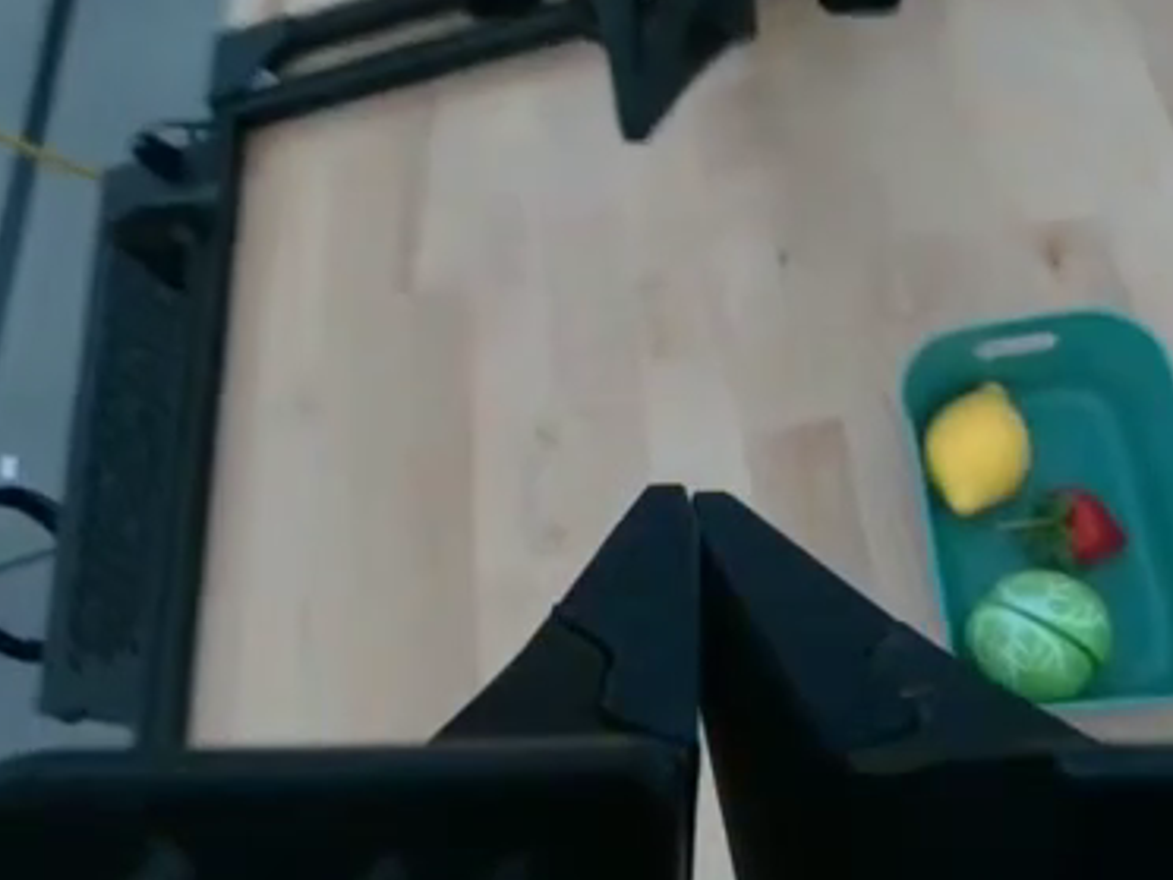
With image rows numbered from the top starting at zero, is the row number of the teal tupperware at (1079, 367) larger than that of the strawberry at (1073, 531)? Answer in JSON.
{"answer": "no"}
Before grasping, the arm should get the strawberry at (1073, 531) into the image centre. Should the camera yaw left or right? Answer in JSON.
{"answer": "right"}
